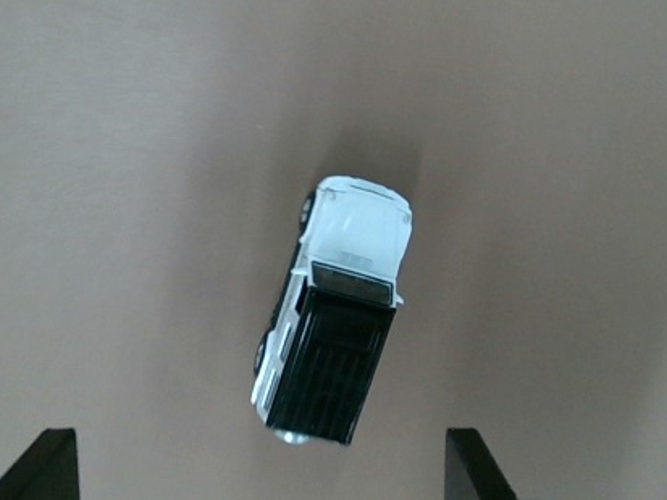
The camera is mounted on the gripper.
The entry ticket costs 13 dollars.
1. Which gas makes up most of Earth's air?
Nitrogen
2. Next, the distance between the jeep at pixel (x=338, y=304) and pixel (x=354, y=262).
2.5 centimetres
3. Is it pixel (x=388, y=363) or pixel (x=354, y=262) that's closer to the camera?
Pixel (x=354, y=262)
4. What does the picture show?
A white toy vehicle with a black roof sits on a plain greyish-brown surface, with two dark gripper tips at the bottom edge.
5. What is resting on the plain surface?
A toy car
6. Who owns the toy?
I can't tell from the photo who owns it.
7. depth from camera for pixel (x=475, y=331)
35.4 centimetres
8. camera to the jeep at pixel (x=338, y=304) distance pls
28.7 centimetres
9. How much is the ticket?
13 dollars
